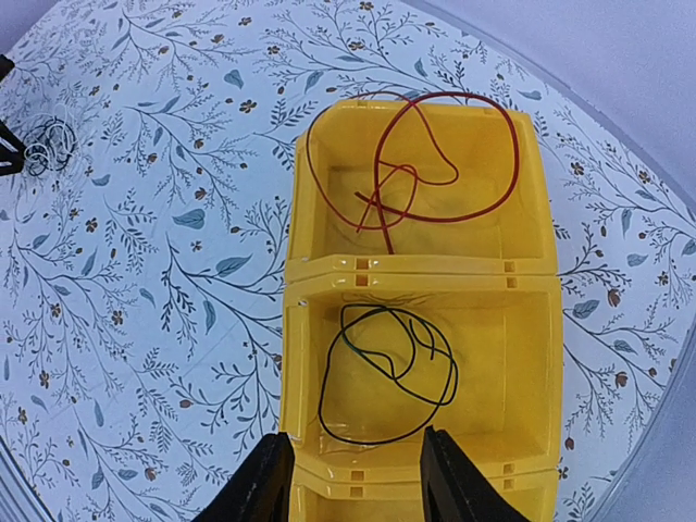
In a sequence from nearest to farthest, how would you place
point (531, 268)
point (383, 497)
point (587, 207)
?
1. point (383, 497)
2. point (531, 268)
3. point (587, 207)

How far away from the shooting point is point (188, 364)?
27.7 cm

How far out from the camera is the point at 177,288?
0.962 feet

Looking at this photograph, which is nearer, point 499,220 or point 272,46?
point 499,220

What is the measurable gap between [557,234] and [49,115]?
616 mm

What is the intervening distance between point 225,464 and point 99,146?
35.3cm

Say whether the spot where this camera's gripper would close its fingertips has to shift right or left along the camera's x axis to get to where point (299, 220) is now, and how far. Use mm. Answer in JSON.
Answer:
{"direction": "left", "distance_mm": 37}

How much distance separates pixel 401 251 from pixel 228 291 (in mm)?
143

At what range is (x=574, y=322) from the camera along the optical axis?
270 mm

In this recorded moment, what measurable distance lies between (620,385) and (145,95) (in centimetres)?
56.7

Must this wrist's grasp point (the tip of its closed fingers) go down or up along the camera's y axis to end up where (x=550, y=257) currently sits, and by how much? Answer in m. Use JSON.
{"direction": "up", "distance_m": 0.054}

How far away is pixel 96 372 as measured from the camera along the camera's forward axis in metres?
0.277

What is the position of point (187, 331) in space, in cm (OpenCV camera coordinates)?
(-13.4, 6.0, 28.4)

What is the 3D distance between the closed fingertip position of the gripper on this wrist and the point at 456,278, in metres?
0.134

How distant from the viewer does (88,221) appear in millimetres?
315

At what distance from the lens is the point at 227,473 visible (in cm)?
25.3

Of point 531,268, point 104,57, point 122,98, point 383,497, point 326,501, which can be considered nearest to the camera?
point 383,497

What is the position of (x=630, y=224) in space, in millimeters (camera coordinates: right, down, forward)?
(274, -34, 289)

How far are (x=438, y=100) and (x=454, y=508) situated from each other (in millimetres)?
340

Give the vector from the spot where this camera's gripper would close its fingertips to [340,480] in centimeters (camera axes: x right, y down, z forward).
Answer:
(-0.6, 7.0, 8.7)

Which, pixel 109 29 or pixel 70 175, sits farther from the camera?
pixel 109 29

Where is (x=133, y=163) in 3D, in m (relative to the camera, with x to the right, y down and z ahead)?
(-0.222, -0.098, 0.329)

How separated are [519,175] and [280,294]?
201mm

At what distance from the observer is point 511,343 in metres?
0.255

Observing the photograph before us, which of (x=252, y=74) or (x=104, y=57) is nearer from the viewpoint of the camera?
(x=252, y=74)

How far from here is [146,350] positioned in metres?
0.281

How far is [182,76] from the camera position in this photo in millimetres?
355
